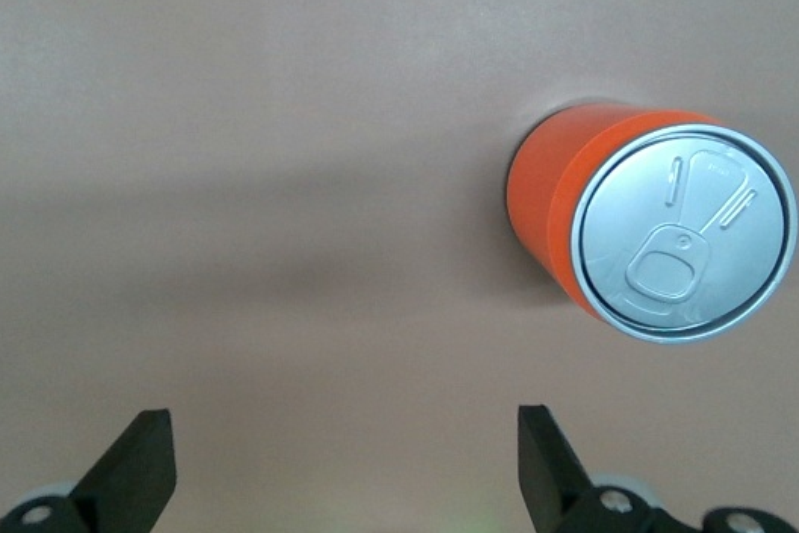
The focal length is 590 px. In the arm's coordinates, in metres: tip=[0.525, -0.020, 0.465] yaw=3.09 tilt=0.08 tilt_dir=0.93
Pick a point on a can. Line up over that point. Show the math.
Can: pixel (659, 214)
Where the gripper would land: (389, 179)
Error right in the image ~ 0.200 m
Error up in the image ~ 0.002 m
Image right, in the arm's axes = (cos(yaw), sin(yaw)) = (cos(3.09), sin(3.09)) = (-0.999, 0.052)
Image up, in the arm's axes = (-sin(yaw), cos(yaw)) = (-0.052, -0.999)
Move = error right * image right + error up * image up = 0.200 * (-0.999, 0.052) + 0.002 * (-0.052, -0.999) = (-0.200, 0.008) m
Goal = tip + move = (0.525, -0.020) + (-0.200, 0.008) = (0.325, -0.012) m
Length of the move = sqrt((-0.200)**2 + 0.008**2) = 0.200 m
Lined up to begin with (within 0.02 m)? 0.200 >= 0.02, so no
